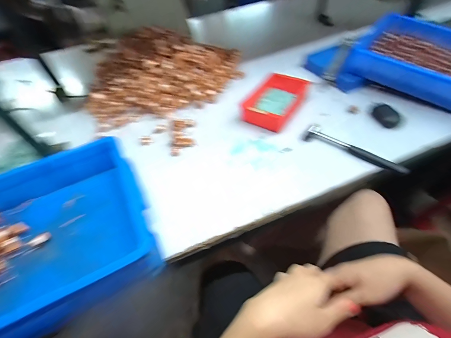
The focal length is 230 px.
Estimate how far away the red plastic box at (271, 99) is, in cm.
68.1
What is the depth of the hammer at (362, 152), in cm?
55.9
